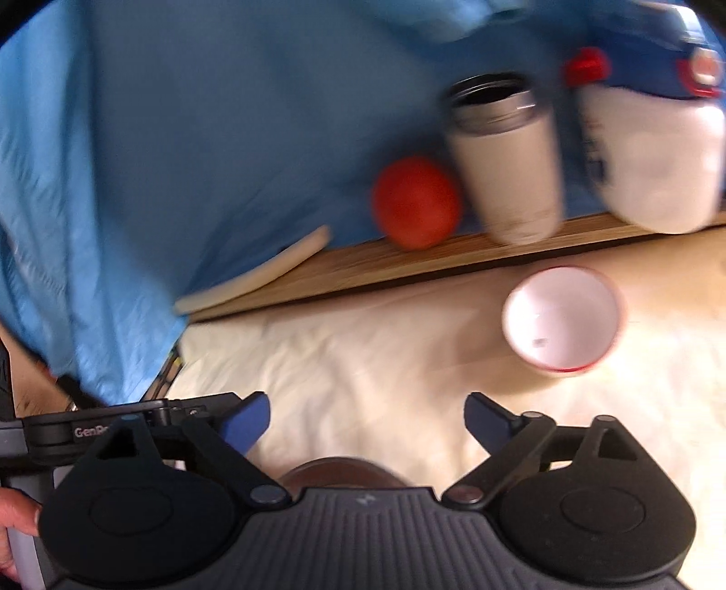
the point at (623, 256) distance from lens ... 20.7 cm
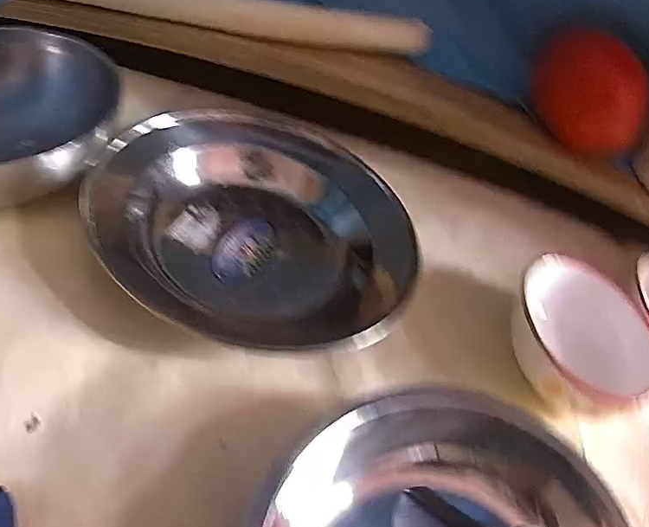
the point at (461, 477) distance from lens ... 23.6 cm
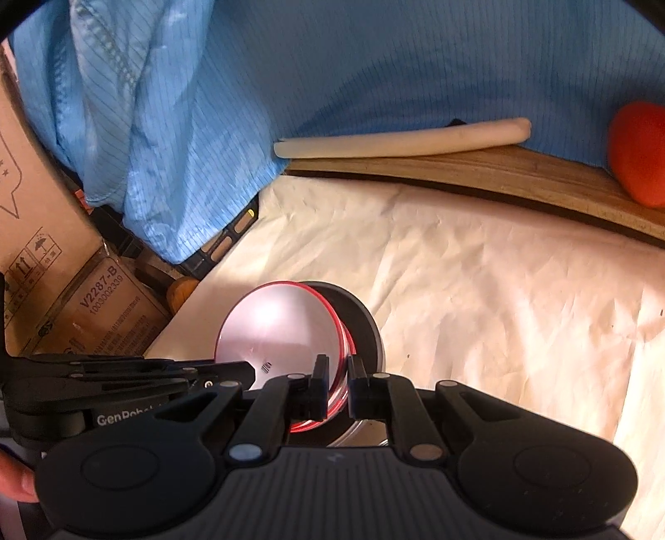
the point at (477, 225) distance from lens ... 24.2 cm
